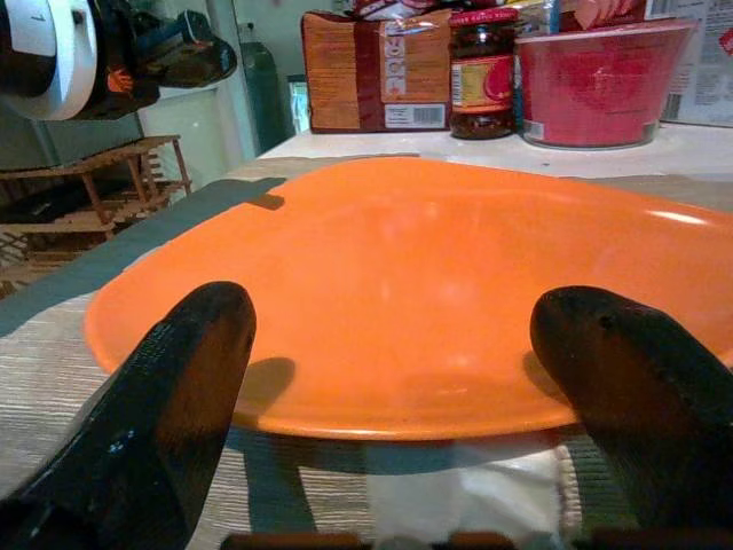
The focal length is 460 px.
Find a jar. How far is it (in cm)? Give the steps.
Position in the image: (482, 34)
Edge pixels: (451, 73), (512, 73)
Size in pixels = 512 - 451 = 61 px
True size: about 5.6 cm
Distance from the camera = focal length * true size / size in pixels = 460 * 5.6 / 61 = 42.2 cm
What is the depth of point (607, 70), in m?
0.343
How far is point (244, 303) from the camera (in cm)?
9.9
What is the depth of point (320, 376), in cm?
12.7
